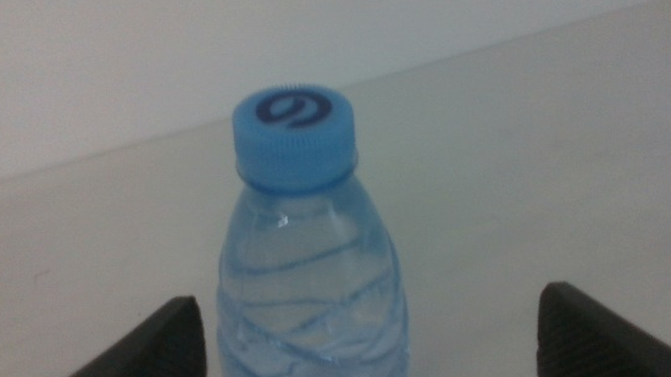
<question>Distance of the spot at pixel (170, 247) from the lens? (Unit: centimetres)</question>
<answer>It's roughly 35.6 centimetres from the lens.</answer>
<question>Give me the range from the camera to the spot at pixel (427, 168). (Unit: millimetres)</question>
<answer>407 millimetres, roughly.</answer>
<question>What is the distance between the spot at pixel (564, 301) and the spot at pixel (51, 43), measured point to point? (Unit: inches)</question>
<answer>Around 15.6 inches, point to point.</answer>
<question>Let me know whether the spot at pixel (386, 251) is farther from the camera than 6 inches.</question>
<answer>yes</answer>
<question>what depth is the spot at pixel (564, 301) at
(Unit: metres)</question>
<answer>About 0.101 metres.</answer>
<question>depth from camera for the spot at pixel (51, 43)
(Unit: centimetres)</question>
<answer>Estimated at 39.4 centimetres.</answer>
